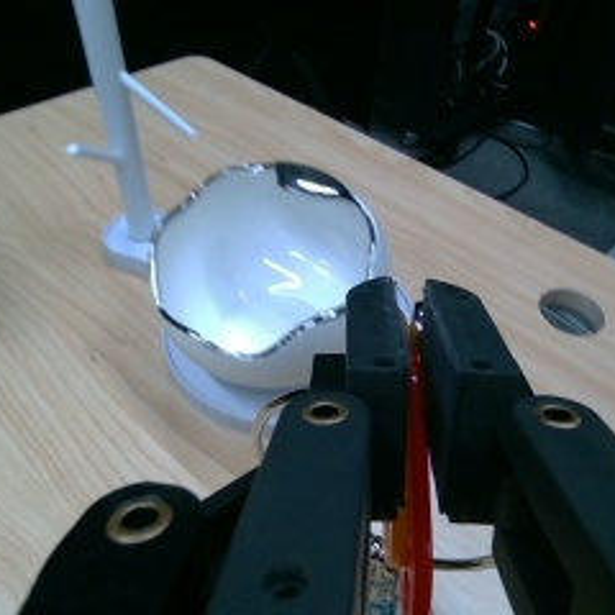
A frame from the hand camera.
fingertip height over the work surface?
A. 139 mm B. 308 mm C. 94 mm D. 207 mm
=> D
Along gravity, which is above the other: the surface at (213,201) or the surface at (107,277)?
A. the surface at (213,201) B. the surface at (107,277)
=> A
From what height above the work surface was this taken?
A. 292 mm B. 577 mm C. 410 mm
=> A
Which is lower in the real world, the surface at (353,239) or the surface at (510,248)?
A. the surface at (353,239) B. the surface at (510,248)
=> B
